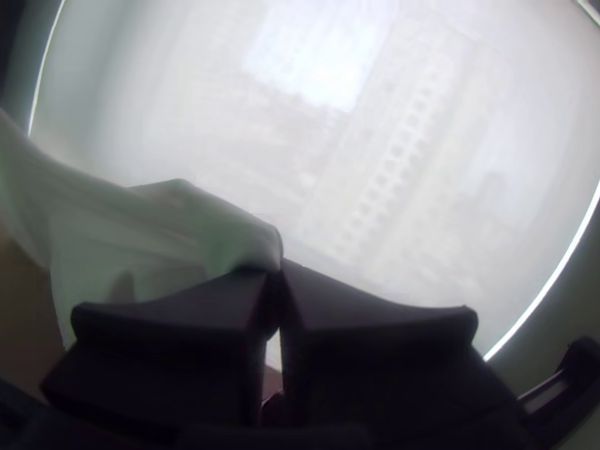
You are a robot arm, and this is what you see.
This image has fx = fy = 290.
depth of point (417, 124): 52.7 centimetres
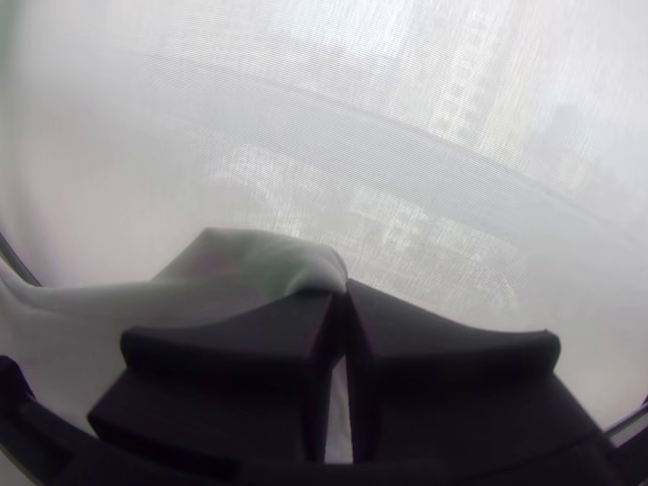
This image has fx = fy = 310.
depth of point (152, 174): 32.1 centimetres
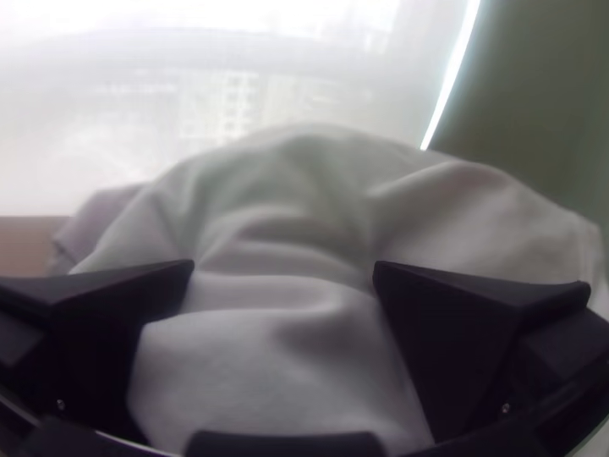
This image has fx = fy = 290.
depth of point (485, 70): 38.8 centimetres
